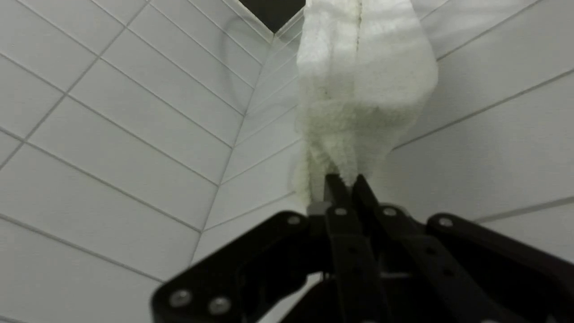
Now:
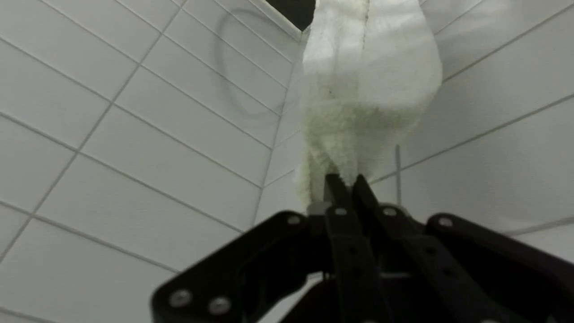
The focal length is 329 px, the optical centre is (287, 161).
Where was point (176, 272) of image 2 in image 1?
[120, 265]
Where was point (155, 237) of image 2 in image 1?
[101, 230]
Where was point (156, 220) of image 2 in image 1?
[104, 213]
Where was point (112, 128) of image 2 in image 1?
[64, 120]
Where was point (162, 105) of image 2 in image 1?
[120, 99]
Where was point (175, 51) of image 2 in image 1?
[138, 45]
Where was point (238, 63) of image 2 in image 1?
[205, 61]
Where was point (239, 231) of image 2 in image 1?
[192, 228]
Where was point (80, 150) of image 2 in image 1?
[26, 140]
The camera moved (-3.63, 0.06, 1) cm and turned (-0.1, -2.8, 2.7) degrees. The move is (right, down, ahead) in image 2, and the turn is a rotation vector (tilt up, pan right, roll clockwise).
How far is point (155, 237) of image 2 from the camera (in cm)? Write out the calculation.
Same point in image 1: (101, 230)
Lens distortion: small
Without the rotation = (101, 230) rotated by (0.1, 2.8, -2.7) degrees = (125, 236)
Disparity in x = 125 - 155 = -30 px
Pixels from centre = 125 - 287 = -162 px
Depth = (focal length × move right - pixels from centre × move ahead) / disparity = (329 × (-3.63) - (-162) × 1) / (-30) = (-1194.27 - (-162)) / (-30) = -1032.27 / (-30) = 34.4 cm
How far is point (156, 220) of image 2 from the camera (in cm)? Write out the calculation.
Same point in image 1: (104, 213)
Lens distortion: small
Without the rotation = (104, 213) rotated by (0.1, 2.8, -2.7) degrees = (127, 219)
Disparity in x = 127 - 156 = -29 px
Pixels from centre = 127 - 287 = -160 px
Depth = (focal length × move right - pixels from centre × move ahead) / disparity = (329 × (-3.63) - (-160) × 1) / (-29) = (-1194.27 - (-160)) / (-29) = -1034.27 / (-29) = 35.7 cm
